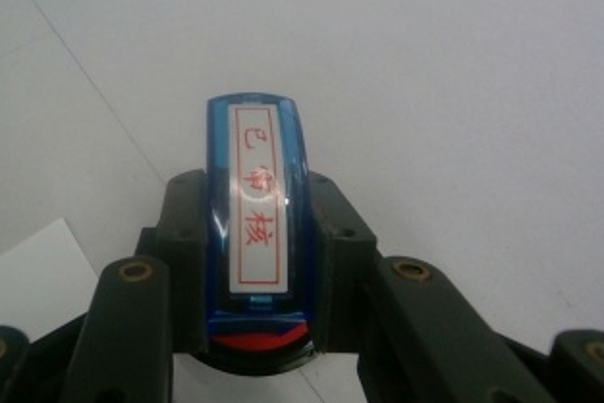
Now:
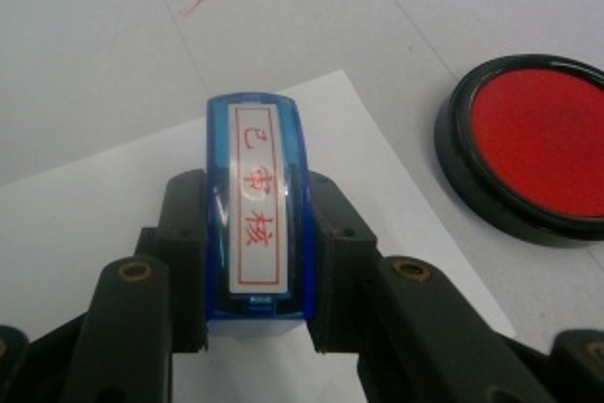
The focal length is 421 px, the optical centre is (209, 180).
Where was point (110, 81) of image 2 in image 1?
out of view
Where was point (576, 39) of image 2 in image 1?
hidden
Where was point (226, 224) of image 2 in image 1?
moved
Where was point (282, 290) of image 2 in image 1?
moved
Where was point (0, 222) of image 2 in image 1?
out of view
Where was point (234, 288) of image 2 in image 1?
moved
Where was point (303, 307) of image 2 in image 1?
on the gripper
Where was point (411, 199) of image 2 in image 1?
hidden
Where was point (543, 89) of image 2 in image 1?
hidden
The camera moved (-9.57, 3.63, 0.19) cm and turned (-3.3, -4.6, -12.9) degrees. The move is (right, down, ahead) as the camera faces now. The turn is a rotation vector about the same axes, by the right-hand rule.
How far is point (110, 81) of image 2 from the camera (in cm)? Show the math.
Same point in image 1: out of view, so can't triangulate
Estimated depth ≈ 16.6 cm
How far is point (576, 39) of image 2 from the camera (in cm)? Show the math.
Same point in image 1: hidden, so can't triangulate
Estimated depth ≈ 16.9 cm
